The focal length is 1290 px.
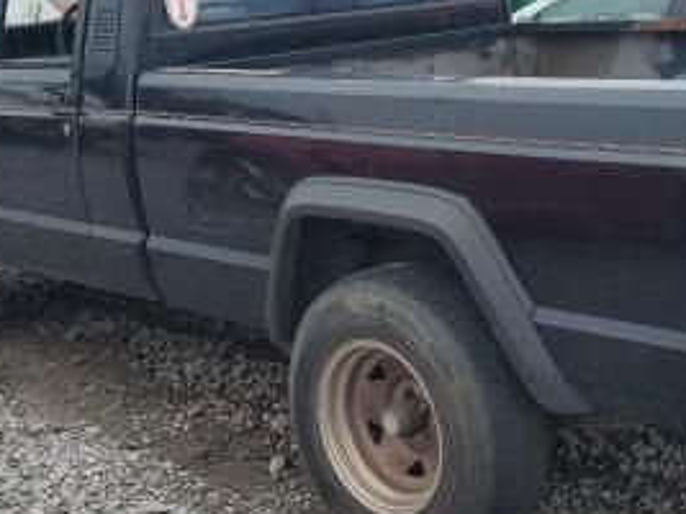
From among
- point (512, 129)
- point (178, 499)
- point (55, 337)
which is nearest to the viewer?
point (512, 129)

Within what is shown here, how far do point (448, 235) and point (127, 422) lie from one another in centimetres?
197

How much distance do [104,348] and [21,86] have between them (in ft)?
4.40

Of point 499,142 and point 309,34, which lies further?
point 309,34

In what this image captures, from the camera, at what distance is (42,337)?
5.71 metres

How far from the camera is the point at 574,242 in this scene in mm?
2906

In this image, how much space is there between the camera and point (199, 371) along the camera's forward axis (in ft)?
16.7

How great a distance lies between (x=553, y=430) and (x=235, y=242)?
1127 millimetres

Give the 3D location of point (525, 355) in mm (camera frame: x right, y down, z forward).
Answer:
(439, 238, 3061)

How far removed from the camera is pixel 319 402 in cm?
360

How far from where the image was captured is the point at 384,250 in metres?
3.60

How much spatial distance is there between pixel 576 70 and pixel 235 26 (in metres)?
1.41

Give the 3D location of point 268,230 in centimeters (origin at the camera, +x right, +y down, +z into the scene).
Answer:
(-21, -8, 371)

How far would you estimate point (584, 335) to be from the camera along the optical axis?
2.94m

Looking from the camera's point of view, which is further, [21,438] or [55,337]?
[55,337]

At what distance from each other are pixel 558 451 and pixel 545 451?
3.07ft

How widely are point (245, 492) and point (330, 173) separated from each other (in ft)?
3.78

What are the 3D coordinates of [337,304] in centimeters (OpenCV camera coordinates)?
(-1, 13, 345)

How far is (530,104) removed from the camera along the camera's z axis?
2.93 m

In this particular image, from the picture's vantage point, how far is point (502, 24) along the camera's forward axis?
506cm

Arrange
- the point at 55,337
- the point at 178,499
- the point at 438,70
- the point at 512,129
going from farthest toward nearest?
1. the point at 55,337
2. the point at 438,70
3. the point at 178,499
4. the point at 512,129

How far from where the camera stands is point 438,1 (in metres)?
4.87

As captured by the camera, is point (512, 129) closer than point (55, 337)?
Yes
